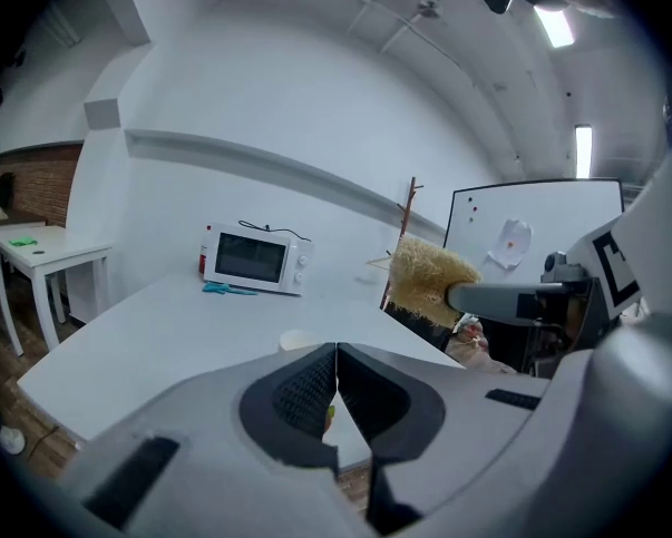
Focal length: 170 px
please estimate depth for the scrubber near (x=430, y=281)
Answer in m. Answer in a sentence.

The camera sees the scrubber near (x=430, y=281) at a depth of 0.143 metres.

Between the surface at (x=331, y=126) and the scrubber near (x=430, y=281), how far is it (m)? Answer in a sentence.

The surface at (x=331, y=126) lies at a distance from the scrubber near (x=430, y=281) of about 1.255 metres.

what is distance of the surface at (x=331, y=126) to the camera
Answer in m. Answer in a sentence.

Looking through the camera, the surface at (x=331, y=126) is about 0.922 metres away.

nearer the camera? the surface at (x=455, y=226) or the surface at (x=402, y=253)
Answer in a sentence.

Of the surface at (x=402, y=253) and the surface at (x=455, y=226), the one nearer the lens is the surface at (x=402, y=253).

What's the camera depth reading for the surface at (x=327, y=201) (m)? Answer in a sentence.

From the lens, the surface at (x=327, y=201) is about 1.165 metres away.

